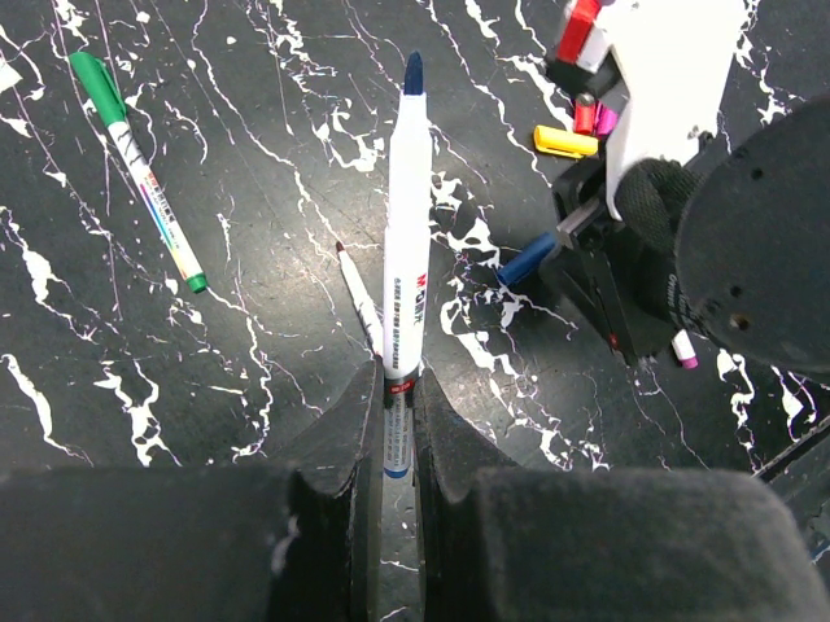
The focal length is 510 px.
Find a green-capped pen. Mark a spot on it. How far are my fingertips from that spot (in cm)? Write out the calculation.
Where the fingertips would meet: at (399, 379), depth ≈ 14.9 cm
Green-capped pen: at (135, 170), depth ≈ 27.3 cm
Forward = object depth − fingertip depth = 27.3 − 14.9 = 12.4 cm
Right of the fingertips ≈ -14.5 cm
Down from the fingertips ≈ -9.7 cm
Total distance = √(forward² + right² + down²) = √(12.4² + (-14.5)² + (-9.7)²) = 21.4 cm
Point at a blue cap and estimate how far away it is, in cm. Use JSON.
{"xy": [524, 261], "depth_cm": 30.9}
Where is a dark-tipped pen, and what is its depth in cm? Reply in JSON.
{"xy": [361, 305], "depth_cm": 29.4}
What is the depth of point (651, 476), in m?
0.034
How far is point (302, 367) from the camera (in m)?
0.295
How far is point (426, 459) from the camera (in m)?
0.084
